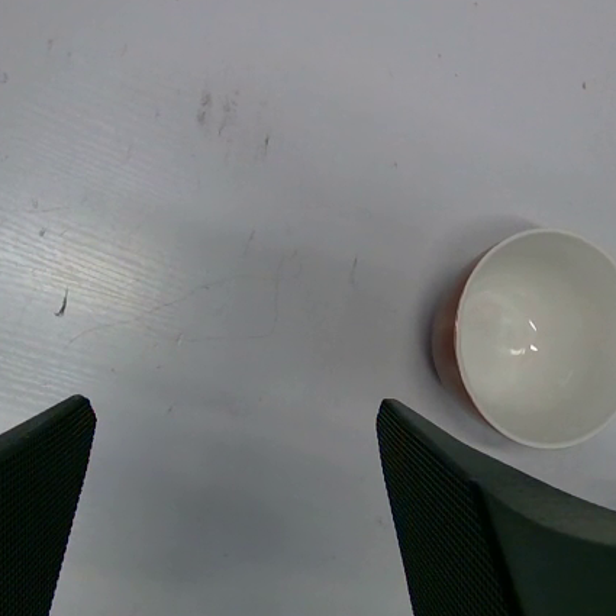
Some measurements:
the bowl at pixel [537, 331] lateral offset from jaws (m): 0.181 right
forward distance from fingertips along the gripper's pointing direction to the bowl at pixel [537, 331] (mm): 152
